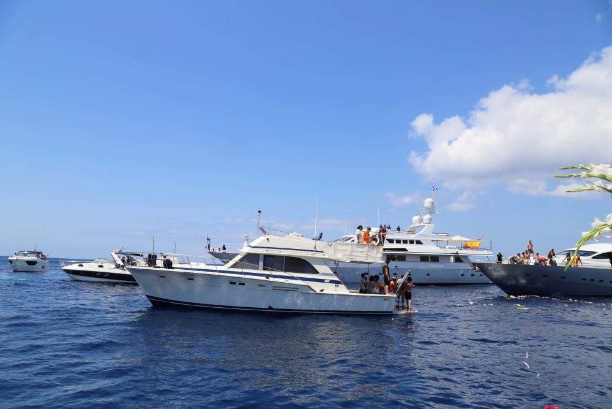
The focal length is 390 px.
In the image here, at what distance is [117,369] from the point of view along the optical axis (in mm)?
10609

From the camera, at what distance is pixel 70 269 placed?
36.7 meters

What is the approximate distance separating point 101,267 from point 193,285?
21.8m

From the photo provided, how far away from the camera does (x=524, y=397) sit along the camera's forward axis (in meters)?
9.35

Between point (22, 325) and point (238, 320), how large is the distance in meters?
8.97

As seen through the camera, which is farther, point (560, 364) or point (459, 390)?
point (560, 364)

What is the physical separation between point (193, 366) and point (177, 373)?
0.60m

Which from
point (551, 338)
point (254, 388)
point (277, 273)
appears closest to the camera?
point (254, 388)

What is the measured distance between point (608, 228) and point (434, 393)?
8.98 meters

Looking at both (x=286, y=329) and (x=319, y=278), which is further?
(x=319, y=278)

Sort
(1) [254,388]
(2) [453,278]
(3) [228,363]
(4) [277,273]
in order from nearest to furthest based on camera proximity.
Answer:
1. (1) [254,388]
2. (3) [228,363]
3. (4) [277,273]
4. (2) [453,278]

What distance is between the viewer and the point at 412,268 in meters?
40.3

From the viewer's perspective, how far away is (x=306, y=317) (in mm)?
18844

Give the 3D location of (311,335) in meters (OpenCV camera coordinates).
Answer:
(0.21, 5.21, 15.48)

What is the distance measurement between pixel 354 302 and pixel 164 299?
976 centimetres

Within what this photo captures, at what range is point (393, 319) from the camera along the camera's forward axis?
19.4 meters

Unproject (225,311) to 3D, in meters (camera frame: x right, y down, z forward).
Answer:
(-4.03, 5.34, 19.44)

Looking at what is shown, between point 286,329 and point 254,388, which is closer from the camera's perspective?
point 254,388

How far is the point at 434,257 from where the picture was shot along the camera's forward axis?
41781 mm

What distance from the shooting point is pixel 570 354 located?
44.3ft

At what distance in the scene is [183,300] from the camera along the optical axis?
19641 mm

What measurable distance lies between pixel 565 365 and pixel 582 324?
8.55 metres

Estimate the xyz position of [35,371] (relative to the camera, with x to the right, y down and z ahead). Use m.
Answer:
(-7.20, 4.43, 10.31)
